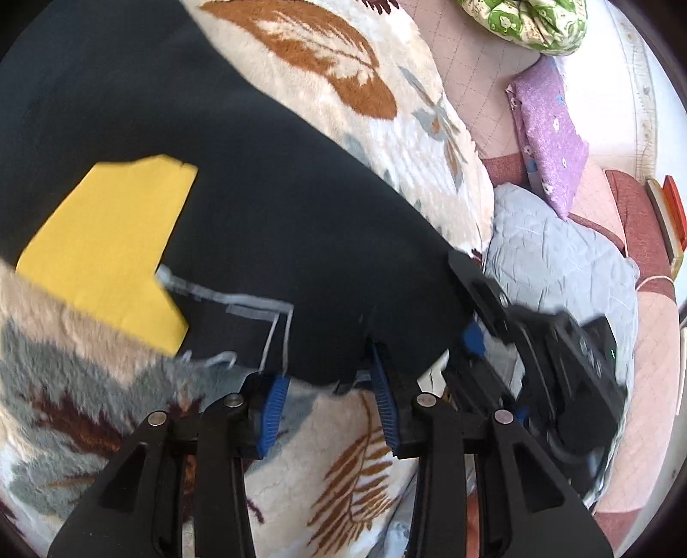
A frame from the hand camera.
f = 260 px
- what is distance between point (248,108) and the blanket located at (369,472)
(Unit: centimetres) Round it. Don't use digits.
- Twenty-five centimetres.
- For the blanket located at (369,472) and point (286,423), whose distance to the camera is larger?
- The blanket located at (369,472).
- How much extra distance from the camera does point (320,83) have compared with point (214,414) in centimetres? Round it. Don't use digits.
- Six centimetres.
